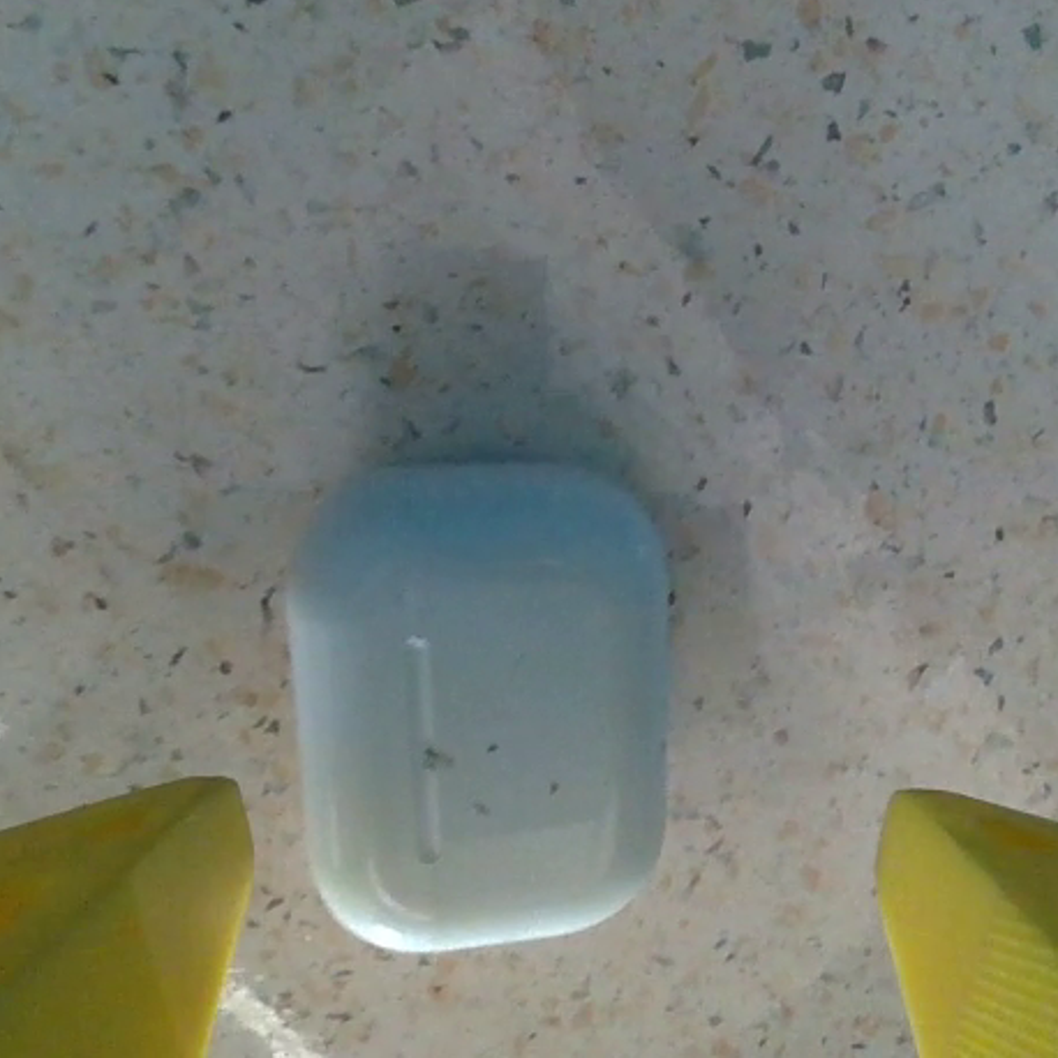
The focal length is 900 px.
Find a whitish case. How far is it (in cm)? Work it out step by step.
Position in the image: (481, 701)
Edges: (469, 463), (499, 942)
Size in pixels = √((499 - 469)² + (942 - 463)²) = 480 px
Real size ≈ 5.8 cm
Distance = focal length · real size / size in pixels = 900 · 5.8 / 480 = 10.9 cm
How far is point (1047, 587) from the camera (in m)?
0.128
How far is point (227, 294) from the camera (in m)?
0.108
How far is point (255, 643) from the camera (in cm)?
11.7
